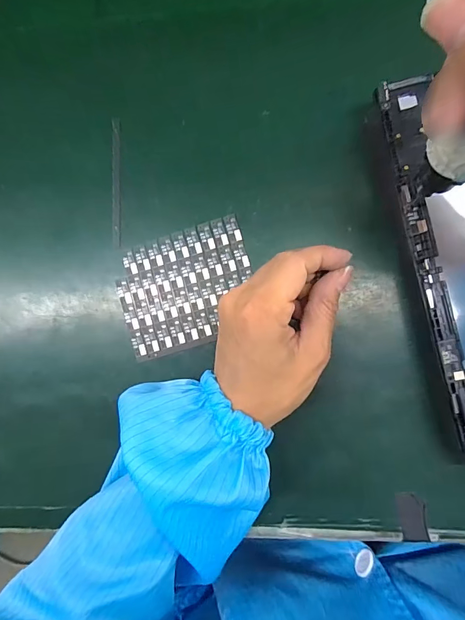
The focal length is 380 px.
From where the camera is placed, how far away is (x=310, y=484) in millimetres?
267

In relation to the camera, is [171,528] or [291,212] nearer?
[171,528]

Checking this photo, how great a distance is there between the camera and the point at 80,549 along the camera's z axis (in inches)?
8.89

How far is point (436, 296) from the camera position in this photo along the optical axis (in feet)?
0.78

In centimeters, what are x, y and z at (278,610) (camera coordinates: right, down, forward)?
(3.0, 19.9, 25.1)

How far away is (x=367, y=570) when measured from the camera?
0.29 metres

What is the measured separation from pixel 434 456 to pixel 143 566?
0.20 m

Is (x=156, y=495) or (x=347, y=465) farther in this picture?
(x=347, y=465)

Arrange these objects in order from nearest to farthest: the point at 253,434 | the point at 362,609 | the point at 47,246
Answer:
1. the point at 253,434
2. the point at 362,609
3. the point at 47,246

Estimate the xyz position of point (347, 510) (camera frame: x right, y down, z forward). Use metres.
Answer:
(0.080, 0.140, 0.263)

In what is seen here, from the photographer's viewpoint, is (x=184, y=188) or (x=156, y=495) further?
(x=184, y=188)

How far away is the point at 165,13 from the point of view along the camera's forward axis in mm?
302

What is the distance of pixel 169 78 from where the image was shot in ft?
0.96

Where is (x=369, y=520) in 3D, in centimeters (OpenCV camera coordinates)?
(9.4, 14.5, 26.0)

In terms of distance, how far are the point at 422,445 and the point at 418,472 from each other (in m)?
0.02

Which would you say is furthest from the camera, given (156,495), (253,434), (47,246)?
(47,246)

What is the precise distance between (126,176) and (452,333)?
0.835 feet

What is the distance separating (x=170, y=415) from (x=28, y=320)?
0.14 meters

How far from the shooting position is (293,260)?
0.20m

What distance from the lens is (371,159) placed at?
10.54 inches

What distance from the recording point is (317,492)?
26.7cm

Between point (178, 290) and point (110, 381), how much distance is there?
8.6 centimetres

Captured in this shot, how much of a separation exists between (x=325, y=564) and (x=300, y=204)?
0.960ft
